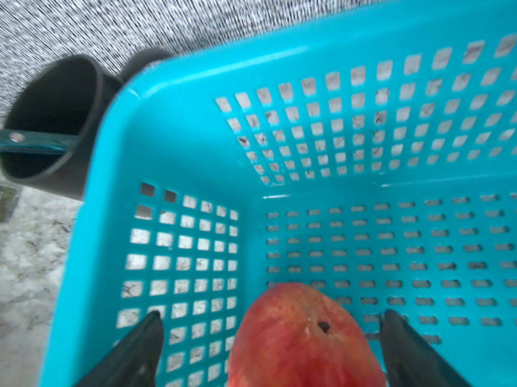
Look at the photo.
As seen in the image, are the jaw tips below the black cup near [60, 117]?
Yes.
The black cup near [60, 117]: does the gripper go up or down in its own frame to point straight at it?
Move the gripper up.
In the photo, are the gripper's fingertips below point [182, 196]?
Yes.
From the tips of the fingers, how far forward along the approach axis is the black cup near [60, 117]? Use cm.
Approximately 11.7 cm.
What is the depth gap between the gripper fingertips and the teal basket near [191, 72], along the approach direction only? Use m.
Approx. 0.058 m.
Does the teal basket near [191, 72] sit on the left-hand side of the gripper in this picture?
Yes.
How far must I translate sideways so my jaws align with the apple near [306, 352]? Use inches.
About 0.5 in right, I think.
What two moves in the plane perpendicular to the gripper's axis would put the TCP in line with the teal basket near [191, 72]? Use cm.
Move 3.6 cm left and 7.7 cm up.
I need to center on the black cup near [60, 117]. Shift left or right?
From what I can see, left.
